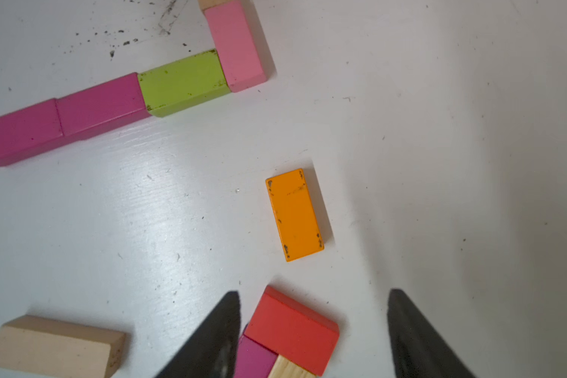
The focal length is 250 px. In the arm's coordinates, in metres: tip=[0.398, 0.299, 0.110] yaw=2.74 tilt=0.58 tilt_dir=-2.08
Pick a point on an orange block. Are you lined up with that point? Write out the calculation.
Orange block: pixel (294, 214)
Where the gripper would land: (301, 255)
Offset right in the picture ~ -0.006 m
Offset up in the picture ~ 0.027 m
Picture right, in the arm's axes = (cos(yaw), sin(yaw)) = (cos(2.74), sin(2.74)) = (-0.920, 0.391)
Picture up, in the arm's axes = (-sin(yaw), cos(yaw)) = (-0.391, -0.920)
Move = offset right * picture right + offset up * picture up = -0.006 * (-0.920, 0.391) + 0.027 * (-0.391, -0.920) = (-0.005, -0.027) m
New position = tip + move = (0.398, 0.299) + (-0.005, -0.027) = (0.393, 0.272) m
Distance to move = sqrt((-0.005)**2 + (-0.027)**2) = 0.027 m
Lined up (within 0.02 m)? 0.027 >= 0.02, so no
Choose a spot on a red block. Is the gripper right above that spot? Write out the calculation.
Red block: pixel (292, 329)
Where the gripper would land: (301, 255)
Offset right in the picture ~ -0.006 m
Offset up in the picture ~ -0.047 m
Picture right, in the arm's axes = (cos(yaw), sin(yaw)) = (cos(2.74), sin(2.74)) = (-0.920, 0.391)
Picture up, in the arm's axes = (-sin(yaw), cos(yaw)) = (-0.391, -0.920)
Move = offset right * picture right + offset up * picture up = -0.006 * (-0.920, 0.391) + (-0.047) * (-0.391, -0.920) = (0.024, 0.041) m
New position = tip + move = (0.398, 0.299) + (0.024, 0.041) = (0.422, 0.340) m
Distance to move = sqrt(0.024**2 + 0.041**2) = 0.048 m
Lined up (within 0.02 m)? 0.048 >= 0.02, so no
